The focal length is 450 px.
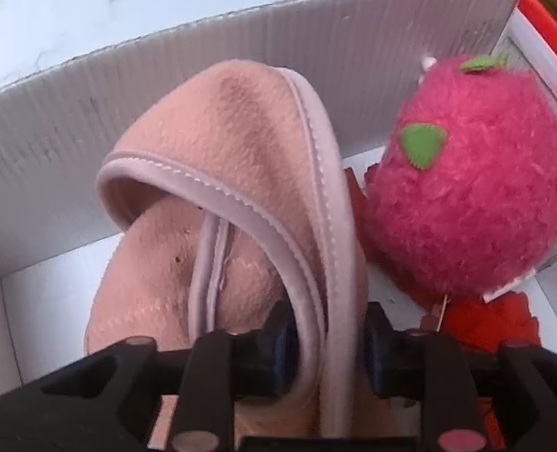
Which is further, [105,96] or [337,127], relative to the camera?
[337,127]

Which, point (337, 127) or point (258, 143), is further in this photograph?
point (337, 127)

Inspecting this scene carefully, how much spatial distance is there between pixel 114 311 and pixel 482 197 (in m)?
0.13

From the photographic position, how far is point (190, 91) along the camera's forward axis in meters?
0.13

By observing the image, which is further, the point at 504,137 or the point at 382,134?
the point at 382,134

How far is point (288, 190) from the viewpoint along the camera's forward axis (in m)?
0.12

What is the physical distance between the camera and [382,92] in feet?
0.63

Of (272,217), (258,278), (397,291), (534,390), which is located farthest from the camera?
(397,291)

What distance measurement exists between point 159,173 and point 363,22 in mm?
95

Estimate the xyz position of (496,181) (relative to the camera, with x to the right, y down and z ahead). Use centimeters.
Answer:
(6.8, -1.4, 13.0)

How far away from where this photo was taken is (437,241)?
0.471 ft

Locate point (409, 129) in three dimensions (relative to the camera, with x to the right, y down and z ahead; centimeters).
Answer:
(4.2, -3.1, 14.0)

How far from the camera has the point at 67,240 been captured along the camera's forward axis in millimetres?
207

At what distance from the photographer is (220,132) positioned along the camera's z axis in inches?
4.77

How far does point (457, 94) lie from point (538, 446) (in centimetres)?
11.6

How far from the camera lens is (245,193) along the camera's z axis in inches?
4.60

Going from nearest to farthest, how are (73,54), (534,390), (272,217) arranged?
(534,390) < (272,217) < (73,54)

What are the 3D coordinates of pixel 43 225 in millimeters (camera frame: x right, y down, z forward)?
(-109, 1, 190)

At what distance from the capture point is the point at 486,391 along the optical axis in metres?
0.09

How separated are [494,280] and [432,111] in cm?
6.6

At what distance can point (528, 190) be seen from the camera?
5.19 inches

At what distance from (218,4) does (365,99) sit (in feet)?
0.55

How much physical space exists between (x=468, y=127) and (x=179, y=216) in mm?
100
